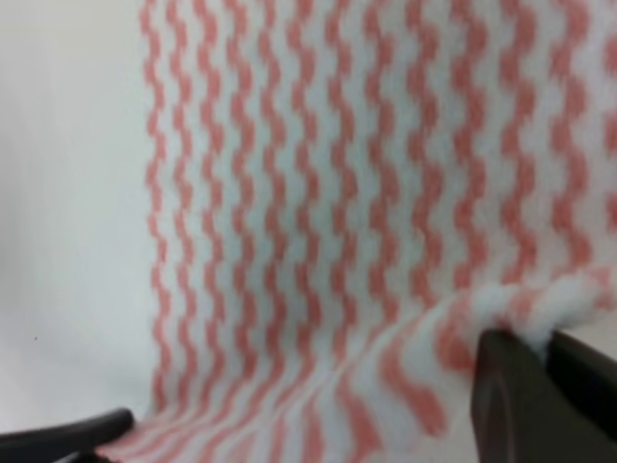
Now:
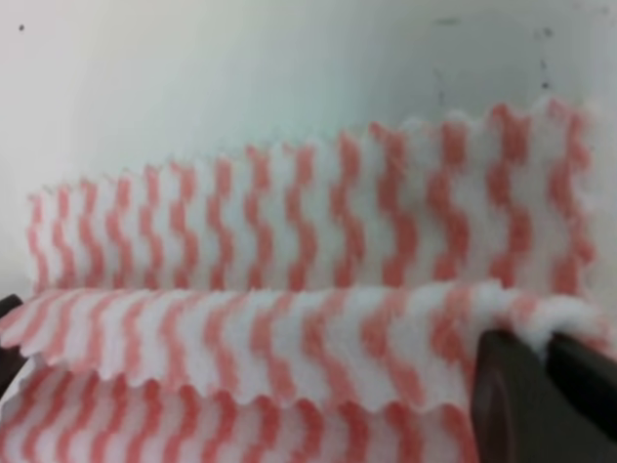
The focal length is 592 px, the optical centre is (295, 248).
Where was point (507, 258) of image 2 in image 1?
out of view
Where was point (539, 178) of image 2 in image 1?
out of view
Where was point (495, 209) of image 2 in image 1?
out of view
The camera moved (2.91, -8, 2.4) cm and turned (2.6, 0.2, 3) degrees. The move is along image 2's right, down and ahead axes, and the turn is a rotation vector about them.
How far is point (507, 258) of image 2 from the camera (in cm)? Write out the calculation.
In image 1: out of view, so can't triangulate
Depth ~ 13.8 cm
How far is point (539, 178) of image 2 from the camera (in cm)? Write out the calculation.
In image 1: out of view, so can't triangulate
Depth ~ 13.5 cm
